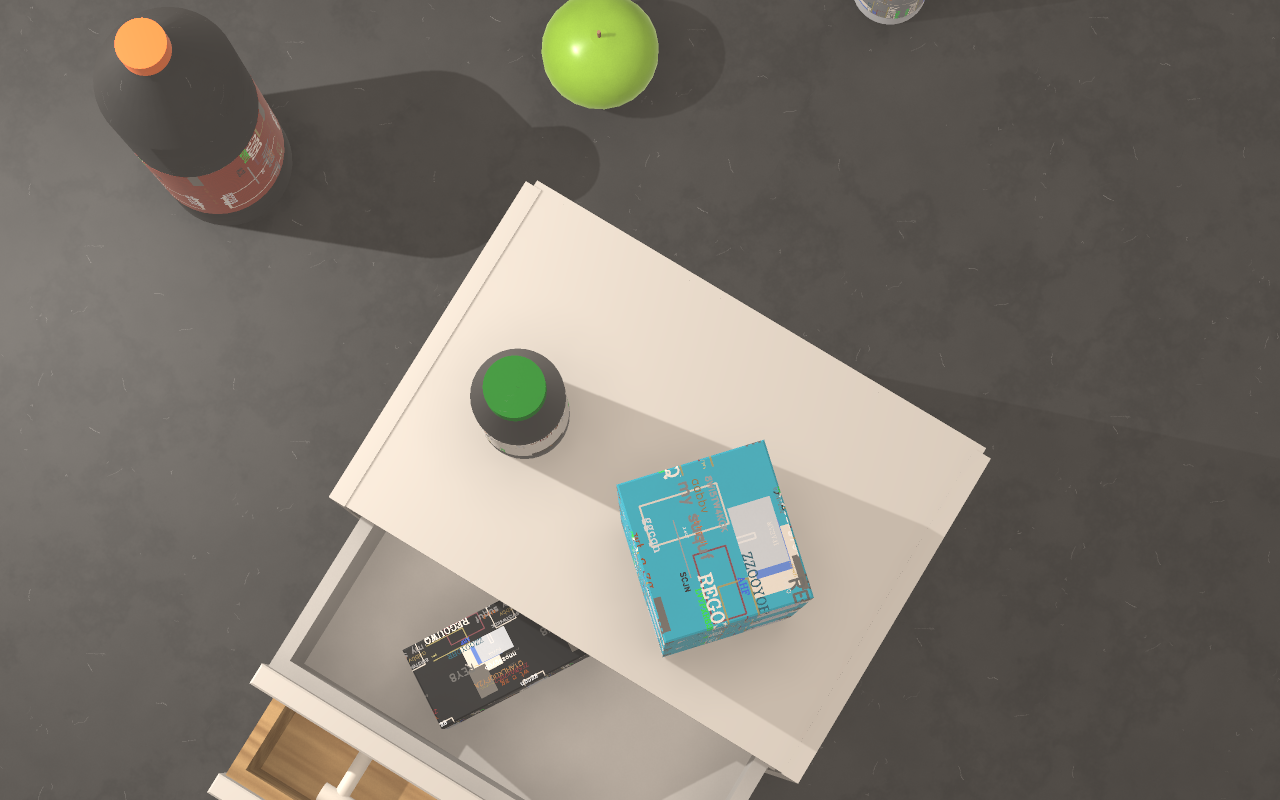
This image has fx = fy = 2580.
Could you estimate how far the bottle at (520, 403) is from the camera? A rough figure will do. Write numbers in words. One hundred twenty-two centimetres
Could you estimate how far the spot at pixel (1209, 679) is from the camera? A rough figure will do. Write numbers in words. One hundred seventy-three centimetres
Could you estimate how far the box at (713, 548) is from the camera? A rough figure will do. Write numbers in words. One hundred twelve centimetres
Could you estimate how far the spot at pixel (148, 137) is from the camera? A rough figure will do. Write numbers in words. One hundred fifty-four centimetres
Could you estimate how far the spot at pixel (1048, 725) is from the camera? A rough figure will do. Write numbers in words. One hundred seventy-three centimetres
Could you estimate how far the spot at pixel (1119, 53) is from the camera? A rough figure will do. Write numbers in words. One hundred seventy-nine centimetres
